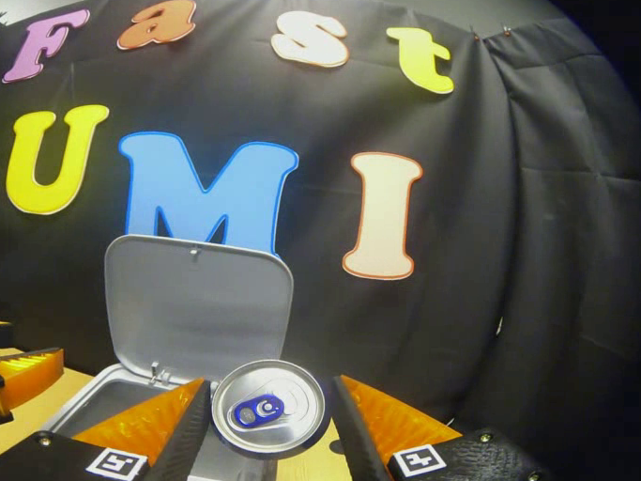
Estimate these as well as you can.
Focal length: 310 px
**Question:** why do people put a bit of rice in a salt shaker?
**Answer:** The rice soaks up moisture so the salt doesn't clump.

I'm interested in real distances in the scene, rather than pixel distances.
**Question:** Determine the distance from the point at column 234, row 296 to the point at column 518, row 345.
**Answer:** approximately 702 millimetres

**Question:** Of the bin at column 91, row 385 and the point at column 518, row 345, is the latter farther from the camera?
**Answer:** yes

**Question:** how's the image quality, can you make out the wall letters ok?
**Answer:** Yes, the letters are easy to read, though the wide-angle view bends things and the right side is quite dark.

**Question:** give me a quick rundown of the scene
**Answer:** A gripper with orange fingers has a drink can with a blue pull tab between them, next to an open grey metal-looking box on a light tan surface. Behind it is a black cloth backdrop with colourful letters spelling Fast UMI.

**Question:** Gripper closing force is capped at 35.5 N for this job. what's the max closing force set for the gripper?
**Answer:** 35.5 N

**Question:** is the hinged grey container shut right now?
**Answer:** No, its lid is standing open.

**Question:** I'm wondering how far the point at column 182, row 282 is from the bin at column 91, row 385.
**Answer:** approximately 165 millimetres

